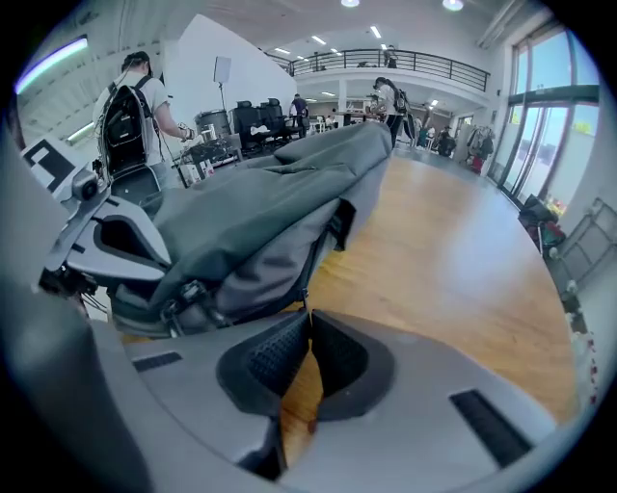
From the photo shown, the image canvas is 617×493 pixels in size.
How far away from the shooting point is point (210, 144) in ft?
3.300

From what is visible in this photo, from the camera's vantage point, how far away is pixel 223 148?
3.657ft

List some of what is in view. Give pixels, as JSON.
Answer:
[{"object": "person", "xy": [160, 94]}]
